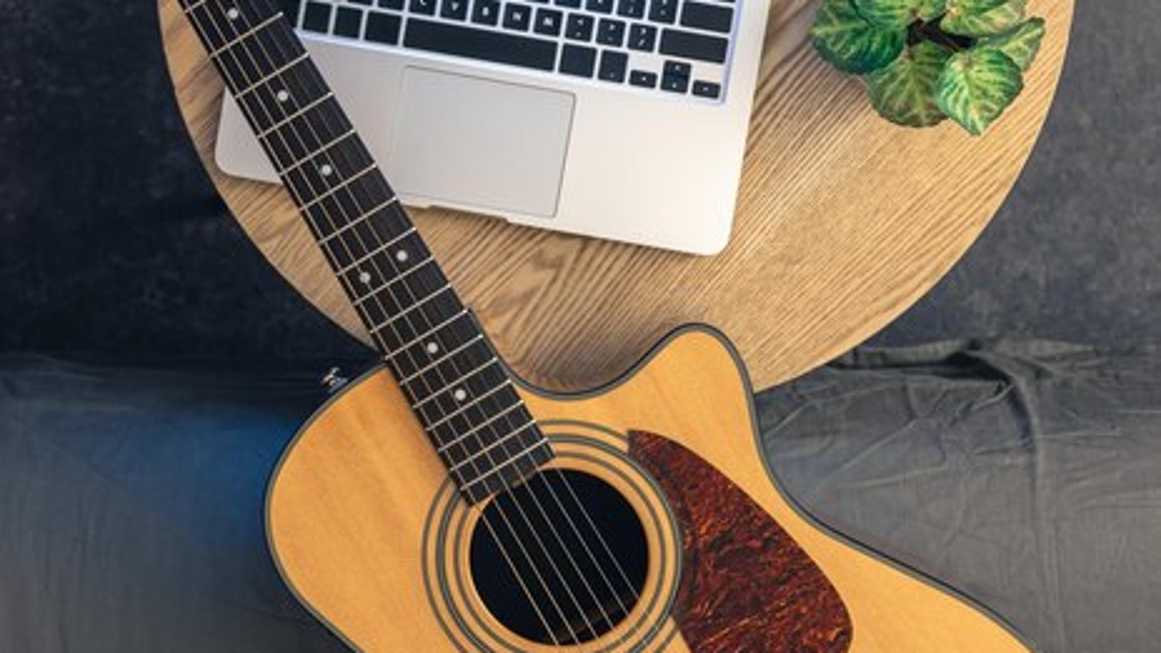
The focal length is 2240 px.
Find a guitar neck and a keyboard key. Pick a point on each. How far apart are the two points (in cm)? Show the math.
Guitar neck: at (314, 146), depth: about 124.1 cm
Keyboard key: at (481, 43), depth: about 129.1 cm
Difference in the image plane: about 11.3 cm
Depth difference = 129.1 - 124.1 = 5.0 cm
Straight-line distance = sqrt(difference in the image plane^2 + depth difference^2) = sqrt(11.3^2 + 5.0^2) = 12.4 cm
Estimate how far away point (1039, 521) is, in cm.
138.5
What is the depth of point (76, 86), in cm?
169.6
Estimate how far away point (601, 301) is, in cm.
130.1
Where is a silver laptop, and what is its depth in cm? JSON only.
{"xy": [526, 3], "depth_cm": 128.9}
